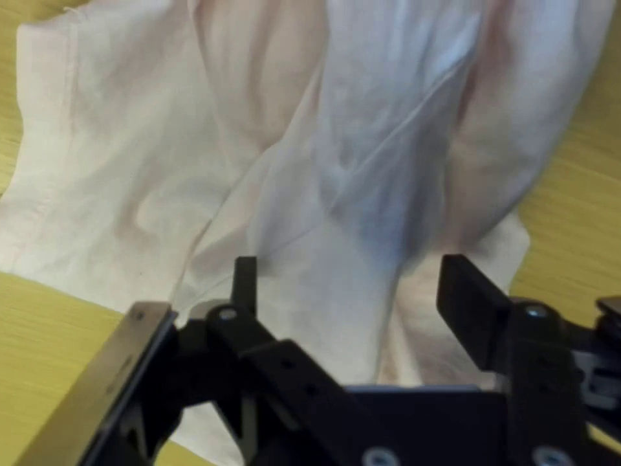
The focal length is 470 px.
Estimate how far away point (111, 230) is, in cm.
21.1
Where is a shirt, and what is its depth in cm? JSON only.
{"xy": [114, 188], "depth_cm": 20.1}
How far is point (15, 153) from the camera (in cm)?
19.9
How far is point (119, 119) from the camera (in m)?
0.19
